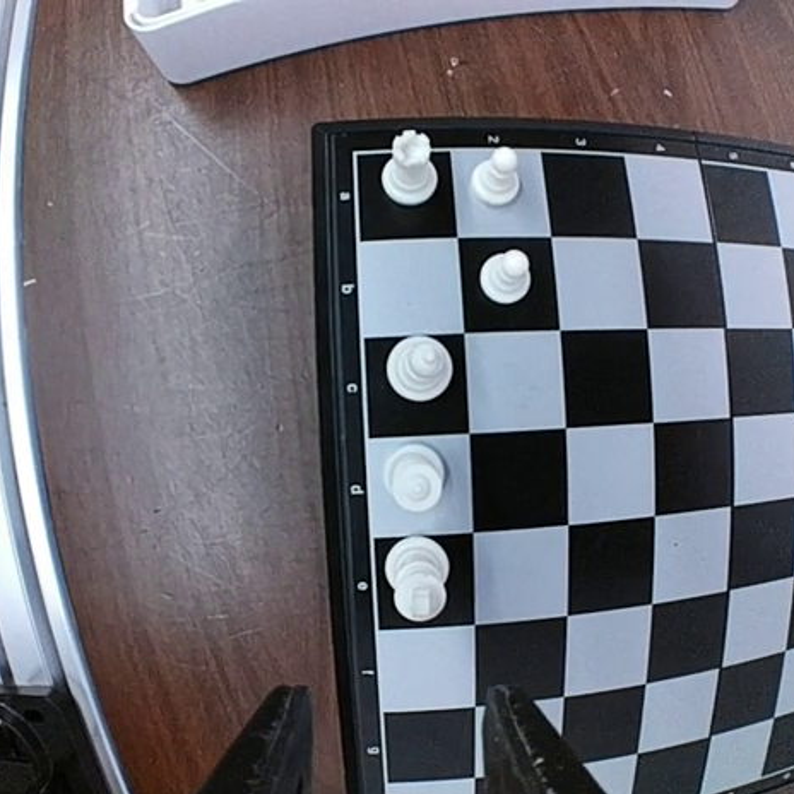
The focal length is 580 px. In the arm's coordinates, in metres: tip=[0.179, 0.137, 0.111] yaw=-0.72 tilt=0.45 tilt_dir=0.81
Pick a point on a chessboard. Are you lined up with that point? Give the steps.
Chessboard: pixel (625, 409)
Spot straight below the gripper: (392, 592)
Error right in the picture ~ 0.077 m
Error up in the picture ~ 0.056 m
Picture right, in the arm's axes = (cos(yaw), sin(yaw)) = (cos(-0.72), sin(-0.72)) = (0.752, -0.659)
Picture up, in the arm's axes = (-sin(yaw), cos(yaw)) = (0.659, 0.752)
Move = error right * picture right + error up * picture up = 0.077 * (0.752, -0.659) + 0.056 * (0.659, 0.752) = (0.095, -0.009) m
Goal = tip + move = (0.179, 0.137) + (0.095, -0.009) = (0.274, 0.128) m
Distance to move = sqrt(0.095**2 + (-0.009)**2) = 0.095 m
Lined up (within 0.02 m)? 0.095 >= 0.02, so no
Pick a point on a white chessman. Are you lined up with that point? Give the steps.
White chessman: pixel (408, 178)
Spot straight below the gripper: (392, 592)
Error right in the picture ~ 0.006 m
Error up in the picture ~ 0.129 m
Picture right, in the arm's axes = (cos(yaw), sin(yaw)) = (cos(-0.72), sin(-0.72)) = (0.752, -0.659)
Picture up, in the arm's axes = (-sin(yaw), cos(yaw)) = (0.659, 0.752)
Move = error right * picture right + error up * picture up = 0.006 * (0.752, -0.659) + 0.129 * (0.659, 0.752) = (0.090, 0.093) m
Goal = tip + move = (0.179, 0.137) + (0.090, 0.093) = (0.269, 0.230) m
Distance to move = sqrt(0.090**2 + 0.093**2) = 0.129 m
Lined up (within 0.02 m)? 0.129 >= 0.02, so no
